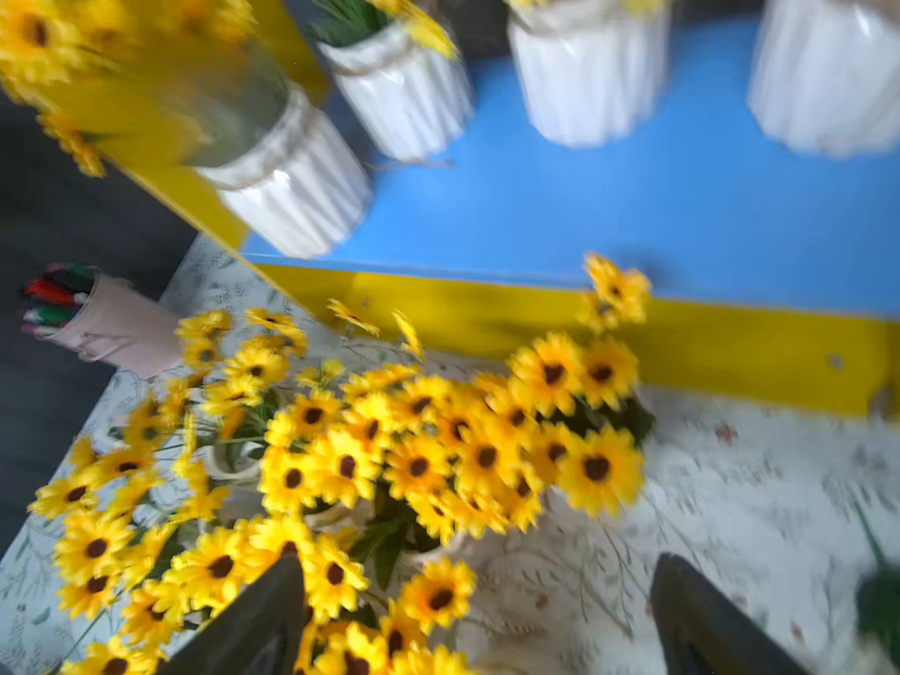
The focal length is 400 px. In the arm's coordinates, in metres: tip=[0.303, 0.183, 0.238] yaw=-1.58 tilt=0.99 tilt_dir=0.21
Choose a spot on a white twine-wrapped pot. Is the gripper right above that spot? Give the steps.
White twine-wrapped pot: at (297, 187)
Spot straight below the gripper: (588, 584)
Gap right in the image ~ -0.150 m
Gap up in the image ~ 0.220 m
Image right, in the arm's axes = (cos(yaw), sin(yaw)) = (cos(-1.58), sin(-1.58)) = (-0.009, -1.000)
Image up, in the arm's axes = (-sin(yaw), cos(yaw)) = (1.000, -0.009)
Move = gap right * image right + gap up * image up = -0.150 * (-0.009, -1.000) + 0.220 * (1.000, -0.009) = (0.221, 0.148) m
Target = tip + move = (0.303, 0.183) + (0.221, 0.148) = (0.524, 0.331) m
Length of the move = sqrt(0.221**2 + 0.148**2) = 0.266 m
Lined up (within 0.02 m)? 0.266 >= 0.02, so no
